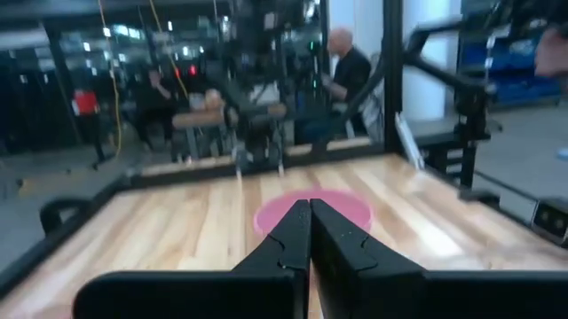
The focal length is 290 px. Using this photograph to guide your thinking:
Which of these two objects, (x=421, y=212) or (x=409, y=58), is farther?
(x=409, y=58)

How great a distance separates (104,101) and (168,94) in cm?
95.7

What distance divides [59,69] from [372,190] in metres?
5.141

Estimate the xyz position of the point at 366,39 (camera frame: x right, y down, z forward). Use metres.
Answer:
(1.065, -1.637, 3.802)

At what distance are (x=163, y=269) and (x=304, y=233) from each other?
40.5cm

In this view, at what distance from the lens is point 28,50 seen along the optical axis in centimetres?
404.2

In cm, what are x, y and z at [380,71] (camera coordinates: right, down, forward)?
(23.6, -22.8, 71.6)

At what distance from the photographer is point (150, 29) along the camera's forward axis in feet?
13.433

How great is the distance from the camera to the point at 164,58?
4222 mm

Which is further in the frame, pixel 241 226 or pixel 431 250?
pixel 241 226

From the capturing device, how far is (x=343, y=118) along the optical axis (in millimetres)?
736

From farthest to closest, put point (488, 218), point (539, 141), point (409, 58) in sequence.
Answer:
1. point (539, 141)
2. point (409, 58)
3. point (488, 218)

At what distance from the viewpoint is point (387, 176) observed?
64.3 centimetres

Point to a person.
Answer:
(350, 75)

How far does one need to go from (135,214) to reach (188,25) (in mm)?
4229

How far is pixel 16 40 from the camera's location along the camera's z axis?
3.997 metres

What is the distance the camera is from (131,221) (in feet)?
1.855

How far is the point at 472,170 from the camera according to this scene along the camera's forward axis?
818 millimetres
